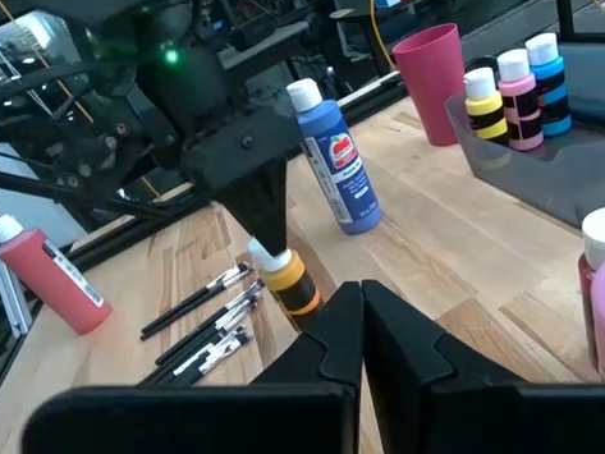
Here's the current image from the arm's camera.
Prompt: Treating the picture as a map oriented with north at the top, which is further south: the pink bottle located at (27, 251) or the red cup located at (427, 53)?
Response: The pink bottle

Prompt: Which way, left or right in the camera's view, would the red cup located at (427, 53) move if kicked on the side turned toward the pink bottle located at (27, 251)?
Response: Right

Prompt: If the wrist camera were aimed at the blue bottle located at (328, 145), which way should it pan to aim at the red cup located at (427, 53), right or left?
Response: Right

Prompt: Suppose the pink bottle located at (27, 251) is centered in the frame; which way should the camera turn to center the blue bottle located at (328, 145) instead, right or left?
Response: Right

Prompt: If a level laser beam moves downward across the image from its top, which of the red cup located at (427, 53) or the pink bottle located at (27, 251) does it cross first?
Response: The red cup

